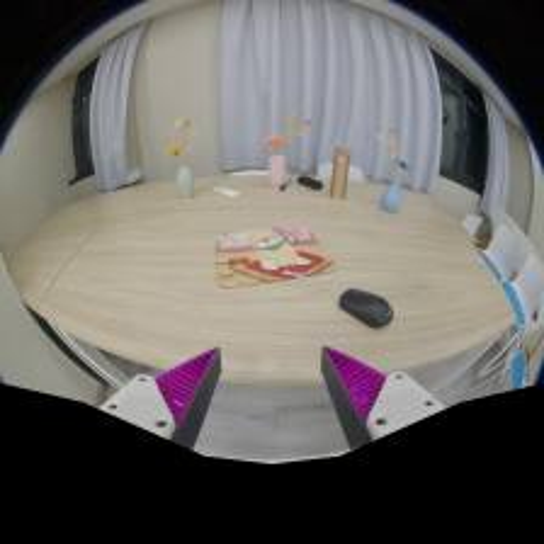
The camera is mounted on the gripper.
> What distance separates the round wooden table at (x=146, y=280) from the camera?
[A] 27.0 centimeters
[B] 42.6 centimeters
B
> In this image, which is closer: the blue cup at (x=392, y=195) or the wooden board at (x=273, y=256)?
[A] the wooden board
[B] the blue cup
A
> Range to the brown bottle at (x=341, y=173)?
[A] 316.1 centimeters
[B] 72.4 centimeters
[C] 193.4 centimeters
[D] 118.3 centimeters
B
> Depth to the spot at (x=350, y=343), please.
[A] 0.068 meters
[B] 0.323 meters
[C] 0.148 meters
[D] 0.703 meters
B
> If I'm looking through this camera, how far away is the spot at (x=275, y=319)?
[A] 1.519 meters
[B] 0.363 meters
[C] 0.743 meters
B
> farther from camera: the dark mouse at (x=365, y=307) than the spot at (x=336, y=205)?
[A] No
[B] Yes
A
